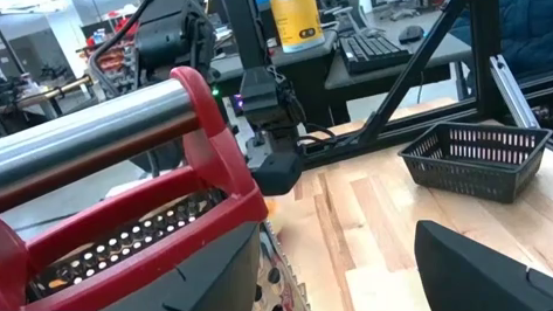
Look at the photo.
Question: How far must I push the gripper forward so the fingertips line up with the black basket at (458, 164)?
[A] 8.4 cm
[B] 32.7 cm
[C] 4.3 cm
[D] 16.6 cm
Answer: [B]

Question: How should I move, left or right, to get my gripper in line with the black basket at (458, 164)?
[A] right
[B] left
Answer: [A]

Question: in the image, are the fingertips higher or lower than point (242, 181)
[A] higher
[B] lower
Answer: [B]

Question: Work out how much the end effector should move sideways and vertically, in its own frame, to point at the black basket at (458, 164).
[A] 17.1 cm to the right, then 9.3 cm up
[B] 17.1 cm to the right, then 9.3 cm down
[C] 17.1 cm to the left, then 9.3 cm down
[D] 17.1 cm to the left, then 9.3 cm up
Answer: [B]

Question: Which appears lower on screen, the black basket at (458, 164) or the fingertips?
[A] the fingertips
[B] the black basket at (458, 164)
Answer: [A]

